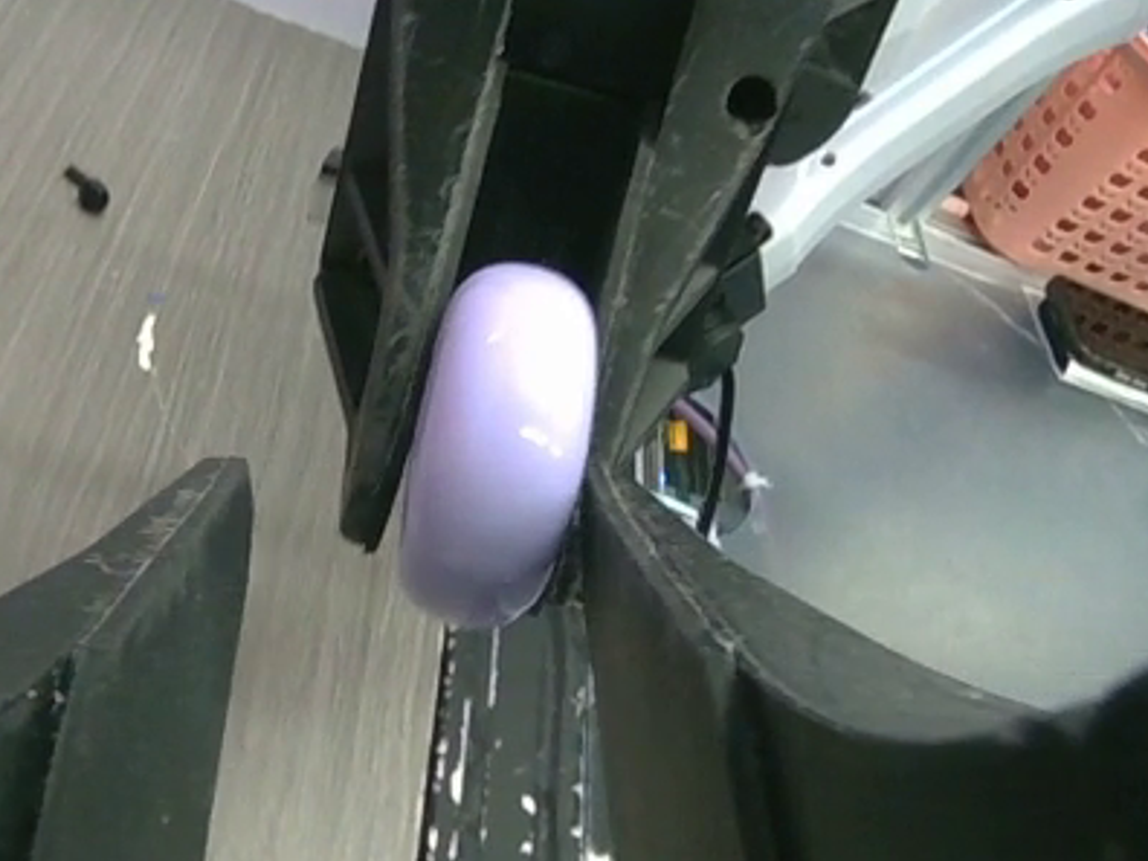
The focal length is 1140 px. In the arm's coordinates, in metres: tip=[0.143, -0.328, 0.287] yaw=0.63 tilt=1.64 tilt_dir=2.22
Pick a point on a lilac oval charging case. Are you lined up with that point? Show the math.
Lilac oval charging case: pixel (505, 407)
Spot straight below the gripper: (409, 483)
Offset right in the image ≈ 0.006 m
Offset up in the image ≈ 0.000 m
Image right, in the arm's axes = (cos(yaw), sin(yaw)) = (cos(0.63), sin(0.63)) = (0.808, 0.589)
Image up, in the arm's axes = (-sin(yaw), cos(yaw)) = (-0.589, 0.808)
Move = offset right × image right + offset up × image up = 0.006 × (0.808, 0.589) + 0.000 × (-0.589, 0.808) = (0.005, 0.004) m
New position = tip + move = (0.143, -0.328) + (0.005, 0.004) = (0.148, -0.324) m
Length of the move = √(0.005² + 0.004²) = 0.006 m
Lined up (within 0.02 m)? 0.006 < 0.02, so yes
